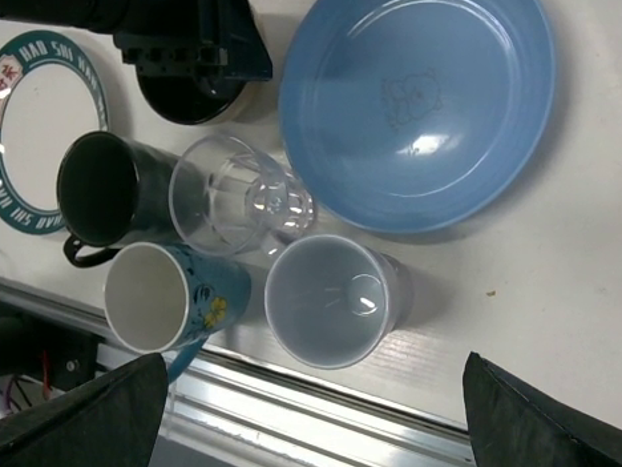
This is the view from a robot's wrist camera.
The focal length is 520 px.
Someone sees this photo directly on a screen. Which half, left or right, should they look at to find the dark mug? left
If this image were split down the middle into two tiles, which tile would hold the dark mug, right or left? left
